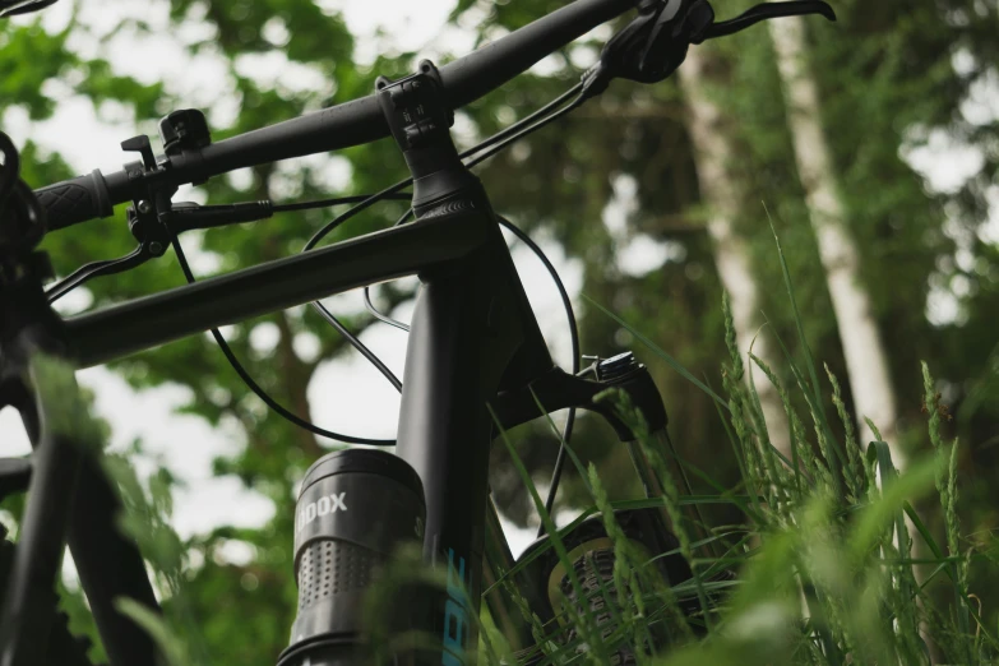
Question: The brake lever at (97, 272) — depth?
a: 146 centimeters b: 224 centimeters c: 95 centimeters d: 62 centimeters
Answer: a

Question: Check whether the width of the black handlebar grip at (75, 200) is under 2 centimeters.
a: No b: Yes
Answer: a

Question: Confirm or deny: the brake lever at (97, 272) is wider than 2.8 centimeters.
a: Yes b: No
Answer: b

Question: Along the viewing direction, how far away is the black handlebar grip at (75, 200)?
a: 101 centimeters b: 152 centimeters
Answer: b

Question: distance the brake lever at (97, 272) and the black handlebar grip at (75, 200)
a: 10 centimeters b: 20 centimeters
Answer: a

